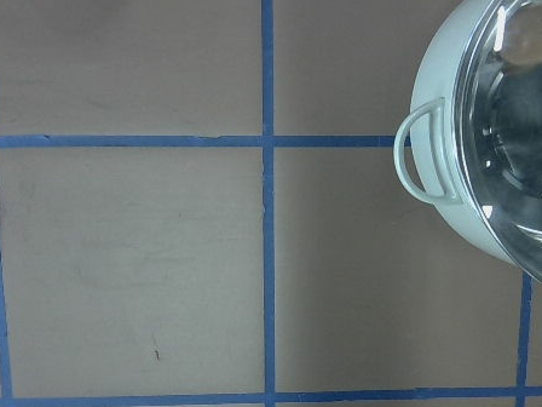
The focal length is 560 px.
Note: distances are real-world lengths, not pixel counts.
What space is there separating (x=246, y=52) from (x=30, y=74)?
18.3cm

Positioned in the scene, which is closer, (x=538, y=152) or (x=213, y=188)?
(x=538, y=152)

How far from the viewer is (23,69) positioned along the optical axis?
19.59 inches

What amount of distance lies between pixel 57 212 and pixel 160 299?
11.8cm

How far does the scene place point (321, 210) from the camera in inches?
19.81

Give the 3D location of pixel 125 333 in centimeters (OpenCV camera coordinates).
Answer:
(-13.3, 11.9, 52.2)

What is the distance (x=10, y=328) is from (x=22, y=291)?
37 millimetres

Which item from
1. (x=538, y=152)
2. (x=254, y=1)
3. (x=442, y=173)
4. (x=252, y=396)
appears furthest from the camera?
(x=252, y=396)

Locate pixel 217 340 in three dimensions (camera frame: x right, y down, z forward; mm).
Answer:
(-49, 127, 520)

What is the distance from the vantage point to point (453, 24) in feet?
1.34

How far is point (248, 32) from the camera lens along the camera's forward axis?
488 mm

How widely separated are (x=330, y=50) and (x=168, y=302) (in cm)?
26.7

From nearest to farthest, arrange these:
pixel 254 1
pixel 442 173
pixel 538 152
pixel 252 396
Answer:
pixel 442 173 → pixel 538 152 → pixel 254 1 → pixel 252 396

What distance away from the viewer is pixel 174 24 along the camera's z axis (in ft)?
1.60

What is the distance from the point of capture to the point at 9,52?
19.54 inches

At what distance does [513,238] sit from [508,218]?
1.4cm

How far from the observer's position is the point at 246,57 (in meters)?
0.49

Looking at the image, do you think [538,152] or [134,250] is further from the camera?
[134,250]

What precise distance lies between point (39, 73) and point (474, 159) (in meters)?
0.36

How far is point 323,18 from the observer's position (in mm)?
484

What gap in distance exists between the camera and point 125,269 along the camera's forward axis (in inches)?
20.26

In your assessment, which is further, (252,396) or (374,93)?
(252,396)

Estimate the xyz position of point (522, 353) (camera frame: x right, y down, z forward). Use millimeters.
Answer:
(238, 142, 512)
